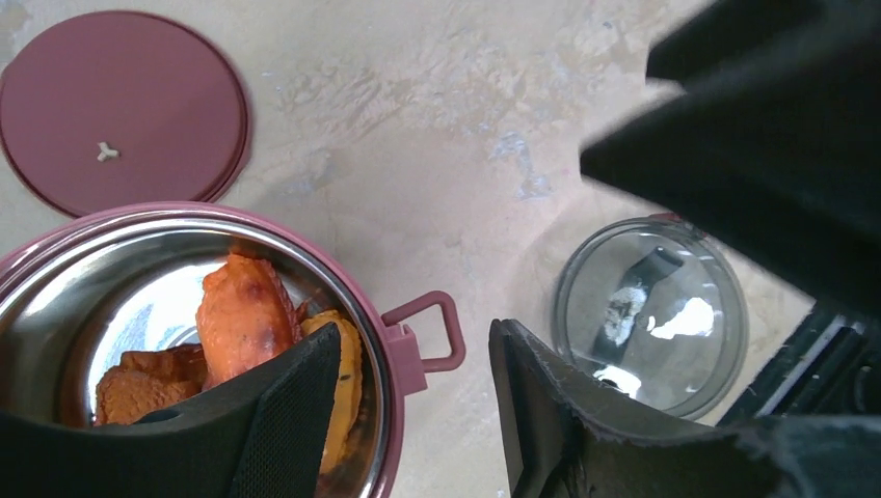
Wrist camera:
Relative to where the food @ (154, 379) is in the frame, is the dark-red disc lid @ (124, 103) up or down?
Up

Horizontally speaking, would a leftward step take the gripper away from the dark-red disc lid @ (124, 103)? (Y/N)
N

Which side of the jaws is the food @ (154, 379) on in the picture, left or right?
Left

